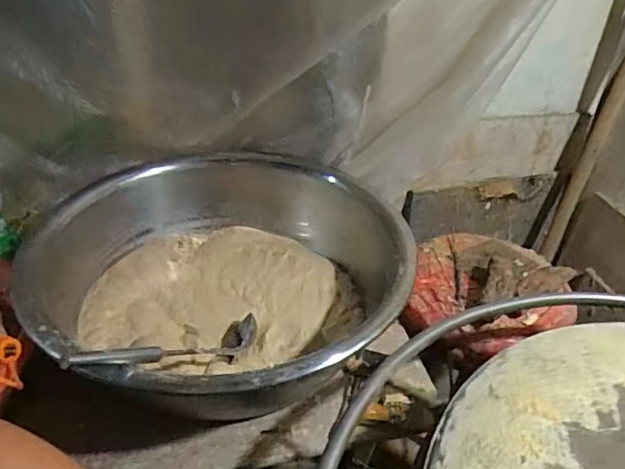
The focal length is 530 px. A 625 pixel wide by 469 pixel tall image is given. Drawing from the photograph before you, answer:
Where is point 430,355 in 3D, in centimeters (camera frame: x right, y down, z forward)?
(20.4, 20.8, 91.1)

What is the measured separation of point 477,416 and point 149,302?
0.594 meters

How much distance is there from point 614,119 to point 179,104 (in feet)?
3.204

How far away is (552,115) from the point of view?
122.3 centimetres

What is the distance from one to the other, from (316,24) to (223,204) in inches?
15.93

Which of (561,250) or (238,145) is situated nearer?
(238,145)

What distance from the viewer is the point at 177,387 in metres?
0.636

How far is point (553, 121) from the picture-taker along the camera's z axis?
122.8 centimetres

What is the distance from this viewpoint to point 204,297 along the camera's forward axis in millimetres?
965

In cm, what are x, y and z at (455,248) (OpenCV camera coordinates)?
(28.6, 2.7, 105.4)

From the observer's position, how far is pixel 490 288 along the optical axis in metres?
0.896

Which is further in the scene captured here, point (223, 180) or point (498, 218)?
point (498, 218)

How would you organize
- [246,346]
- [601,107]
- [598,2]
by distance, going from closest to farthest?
[246,346] < [598,2] < [601,107]

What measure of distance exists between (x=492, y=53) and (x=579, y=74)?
1.103 feet

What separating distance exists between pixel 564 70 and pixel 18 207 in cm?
117.8

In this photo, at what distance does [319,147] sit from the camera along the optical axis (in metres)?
1.082

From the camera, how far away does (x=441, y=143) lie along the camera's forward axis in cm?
103.9

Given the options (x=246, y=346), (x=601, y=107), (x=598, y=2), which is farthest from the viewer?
(x=601, y=107)

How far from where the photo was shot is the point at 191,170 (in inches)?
43.27

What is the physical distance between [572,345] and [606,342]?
44mm

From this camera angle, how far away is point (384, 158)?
42.08 inches

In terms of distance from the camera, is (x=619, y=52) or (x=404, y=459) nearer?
(x=619, y=52)

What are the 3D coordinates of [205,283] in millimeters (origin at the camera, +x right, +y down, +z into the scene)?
(-194, 90, 989)
